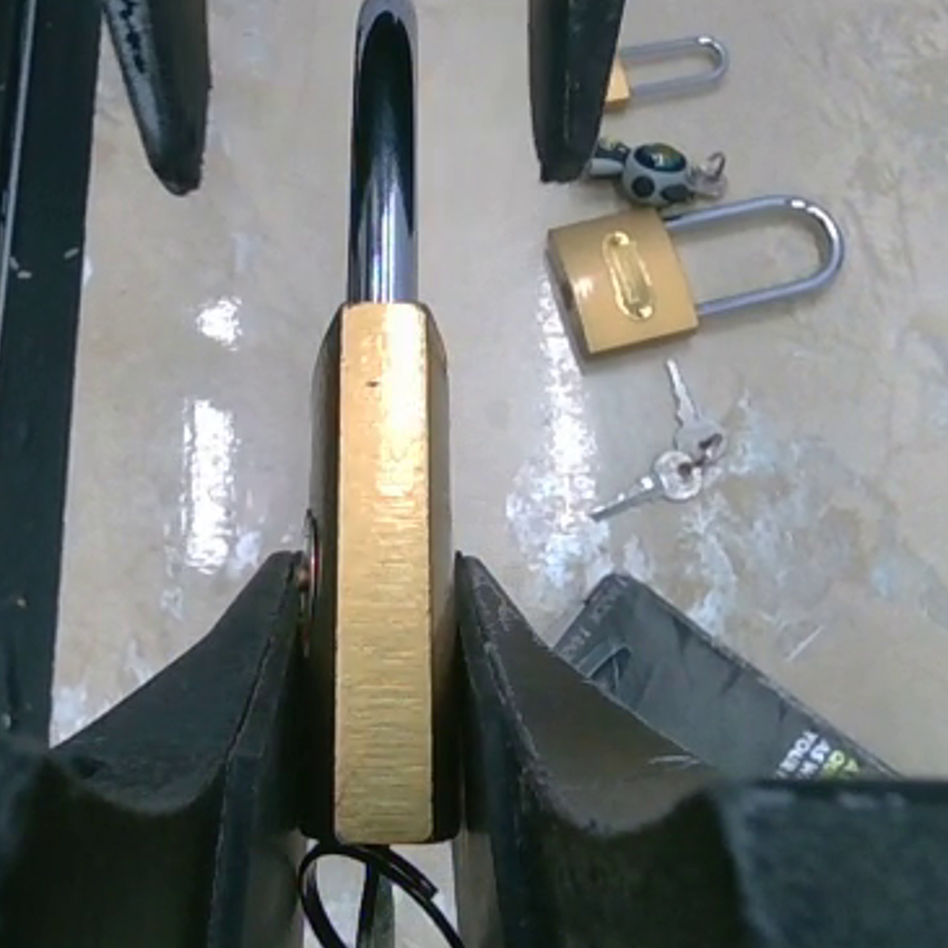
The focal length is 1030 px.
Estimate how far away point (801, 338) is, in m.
0.405
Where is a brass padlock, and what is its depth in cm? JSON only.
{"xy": [622, 284], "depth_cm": 40.1}
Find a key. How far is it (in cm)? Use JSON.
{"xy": [702, 440], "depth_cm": 39.3}
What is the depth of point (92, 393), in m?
0.415
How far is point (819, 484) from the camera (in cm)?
38.7
